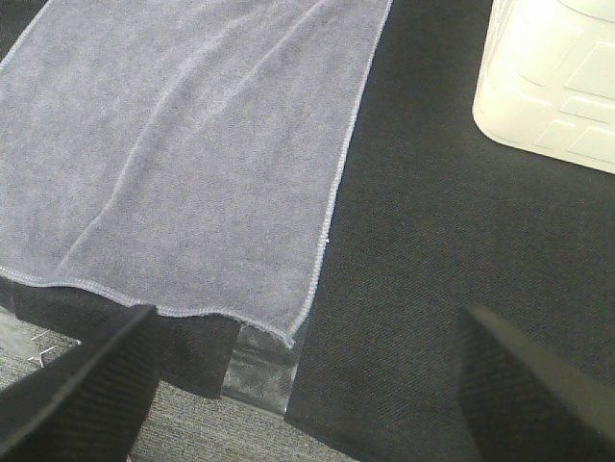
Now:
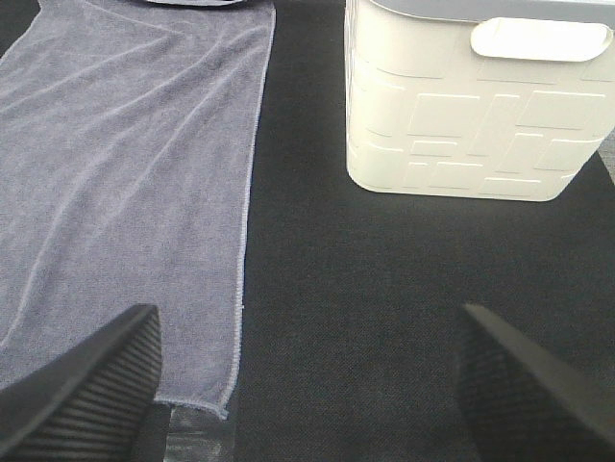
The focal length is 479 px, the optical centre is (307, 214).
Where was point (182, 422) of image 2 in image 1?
[249, 339]
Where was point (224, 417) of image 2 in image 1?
[290, 346]
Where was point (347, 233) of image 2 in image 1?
[455, 184]
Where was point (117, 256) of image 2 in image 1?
[212, 157]
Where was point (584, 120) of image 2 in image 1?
out of view
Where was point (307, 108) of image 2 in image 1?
[441, 26]
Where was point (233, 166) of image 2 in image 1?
[344, 82]
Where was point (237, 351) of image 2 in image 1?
[314, 284]
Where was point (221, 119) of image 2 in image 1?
[341, 24]
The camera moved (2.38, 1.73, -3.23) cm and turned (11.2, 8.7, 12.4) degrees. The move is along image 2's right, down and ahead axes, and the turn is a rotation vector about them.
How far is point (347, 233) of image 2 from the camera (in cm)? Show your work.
Same point in image 1: (455, 184)
Lens distortion: small
With the camera's turn undone = (455, 184) rotated by (-11.2, -8.7, -12.4) degrees = (379, 254)
Parallax in x = 379 - 347 = 32 px
Pixels from centre = 379 - 307 = 72 px
Depth = (focal length · move right - pixels from centre · move ahead) / parallax = (479 · 2.38 - 72 · (-3.23)) / 32 = (1140.02 - (-232.56)) / 32 = 1372.58 / 32 = 42.9 cm
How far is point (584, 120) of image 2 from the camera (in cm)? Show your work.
Same point in image 1: out of view, so can't triangulate
Depth by eye ≈ 37.2 cm
